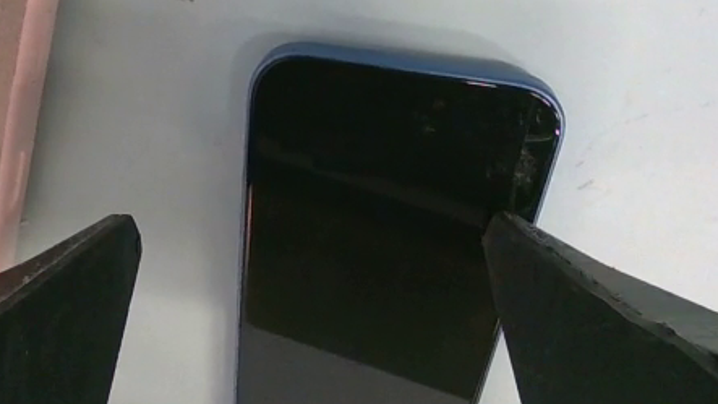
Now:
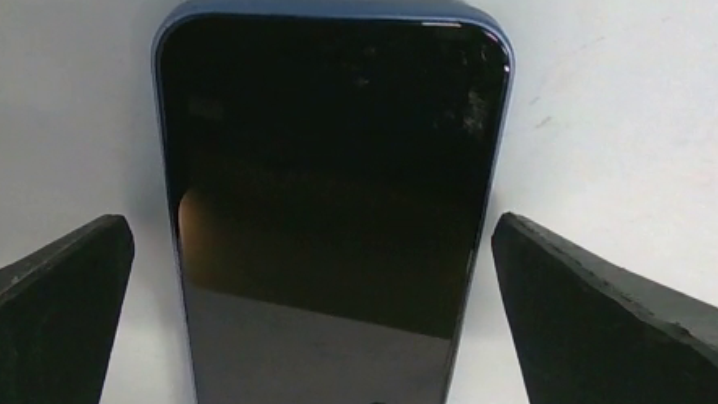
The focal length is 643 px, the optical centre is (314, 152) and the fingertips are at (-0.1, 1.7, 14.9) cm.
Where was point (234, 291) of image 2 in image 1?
[281, 331]
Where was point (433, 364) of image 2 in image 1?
out of view
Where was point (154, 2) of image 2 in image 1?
[258, 40]
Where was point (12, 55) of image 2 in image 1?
[130, 70]
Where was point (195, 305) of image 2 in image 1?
[246, 333]
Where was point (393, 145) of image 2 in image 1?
[447, 189]
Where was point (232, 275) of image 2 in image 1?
[283, 314]
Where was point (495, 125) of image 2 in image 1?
[541, 181]
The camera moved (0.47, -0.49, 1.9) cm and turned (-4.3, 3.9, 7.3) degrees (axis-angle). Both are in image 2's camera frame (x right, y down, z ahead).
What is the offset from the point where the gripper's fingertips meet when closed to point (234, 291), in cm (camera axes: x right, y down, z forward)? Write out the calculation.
Same point in image 1: (281, 331)
Lens distortion: small
Corrected for the turn = (281, 331) rotated by (4.3, -3.9, -7.3) degrees = (258, 286)
Shift in x = 258 − 234 = 24 px
Pixels from centre = 258 − 314 = -56 px
Depth = (focal length × move right − pixels from centre × move ahead) ÷ shift = (643 × 0.47 − (-56) × 1.9) ÷ 24 = (302.21 − (-106.4)) ÷ 24 = 408.61 ÷ 24 = 17.0 cm
Right of the camera = (x − centre x) × depth ÷ focal length = (234 − 314) × 17.0 ÷ 643 = -2.1 cm
Down from the camera = (y − centre y) × depth ÷ focal length = (291 − 152) × 17.0 ÷ 643 = 3.7 cm
Offset = (right, down, depth) − fingertips = (-2.1, 3.7, 17.0) − (-0.1, 1.7, 14.9) = (-2.0, 2.0, 2.1) cm
Would closing now pinch that exact spot? no
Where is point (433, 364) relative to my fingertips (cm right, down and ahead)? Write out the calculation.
Same point in image 1: out of view, so can't triangulate
Estimated depth ≈ 17.4 cm
Right of the camera = (x − centre x) × depth ÷ focal length = (433 − 314) × 17.4 ÷ 643 = 3.2 cm
Down from the camera = (y − centre y) × depth ÷ focal length = (364 − 152) × 17.4 ÷ 643 = 5.7 cm
Offset = (right, down, depth) − fingertips = (3.2, 5.7, 17.4) − (-0.1, 1.7, 14.9) = (3.3, 4.0, 2.5) cm
Would closing now pinch that exact spot? no
